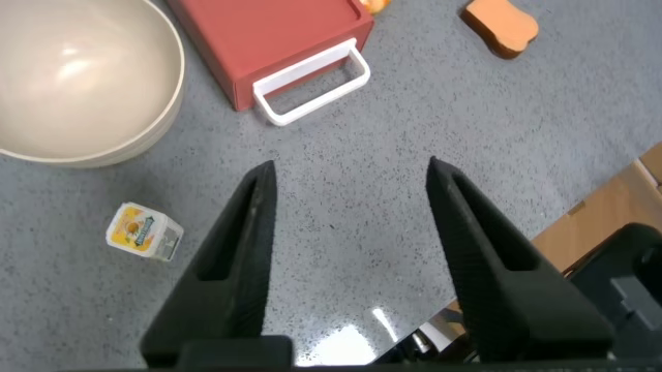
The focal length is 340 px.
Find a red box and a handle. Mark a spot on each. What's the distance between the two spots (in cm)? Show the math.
Red box: at (253, 35), depth ≈ 38.1 cm
Handle: at (293, 72), depth ≈ 40.7 cm
Gap across the image ≈ 5.5 cm
Depth gap = 40.7 − 38.1 = 2.6 cm
Total distance = √(gap across the image² + depth gap²) = √(5.5² + 2.6²) = 6.1 cm
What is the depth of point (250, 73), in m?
0.362
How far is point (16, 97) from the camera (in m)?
0.337
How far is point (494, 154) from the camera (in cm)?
48.8
